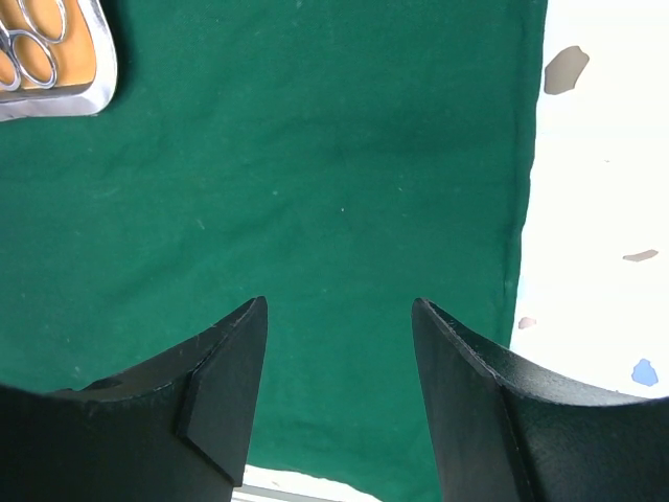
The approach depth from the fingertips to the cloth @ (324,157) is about 91 millimeters.
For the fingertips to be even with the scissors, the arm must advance 139 millimeters.
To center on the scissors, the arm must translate left.
